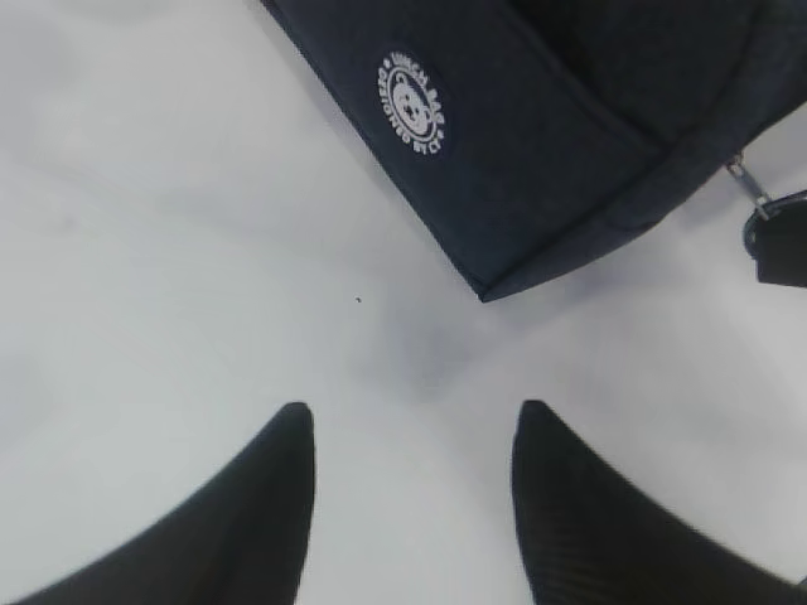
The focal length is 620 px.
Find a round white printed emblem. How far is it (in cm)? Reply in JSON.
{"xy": [412, 103], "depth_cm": 19.3}
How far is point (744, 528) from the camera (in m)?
0.243
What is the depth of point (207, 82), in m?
0.259
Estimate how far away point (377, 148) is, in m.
0.235
